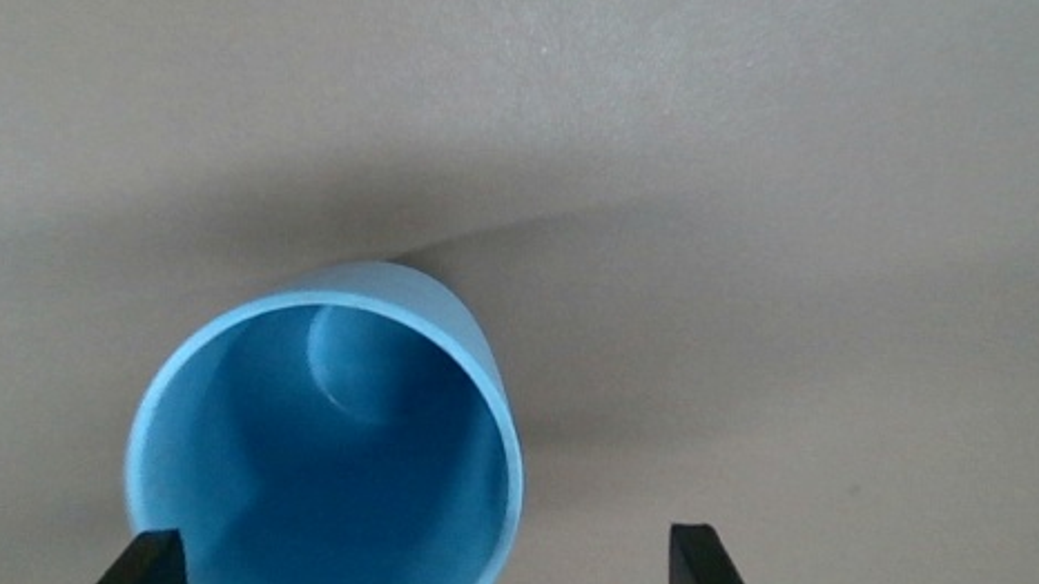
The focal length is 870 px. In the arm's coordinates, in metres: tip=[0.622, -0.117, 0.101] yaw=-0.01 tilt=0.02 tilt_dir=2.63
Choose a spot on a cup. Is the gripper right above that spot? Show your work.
Cup: at (324, 440)
Spot straight below the gripper: (454, 383)
Error right in the picture ≈ -0.039 m
Error up in the picture ≈ -0.012 m
Picture right, in the arm's axes = (cos(yaw), sin(yaw)) = (cos(-0.01), sin(-0.01)) = (1.000, -0.010)
Picture up, in the arm's axes = (-sin(yaw), cos(yaw)) = (0.010, 1.000)
Move = error right × picture right + error up × picture up = -0.039 × (1.000, -0.010) + (-0.012) × (0.010, 1.000) = (-0.039, -0.012) m
Goal = tip + move = (0.622, -0.117) + (-0.039, -0.012) = (0.583, -0.129) m
Distance to move = √((-0.039)² + (-0.012)²) = 0.041 m
Lined up (within 0.02 m)? 0.041 ≥ 0.02, so no
